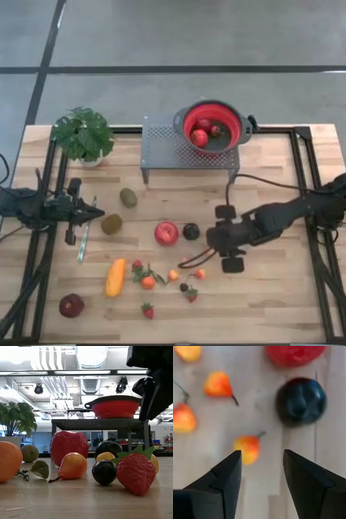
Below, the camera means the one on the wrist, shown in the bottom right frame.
At what distance from the camera does the plum @ 300,400 appear?

6.3 inches, roughly.

Would you mind estimating how wide the plum @ 300,400 is?

Probably around 2.1 inches.

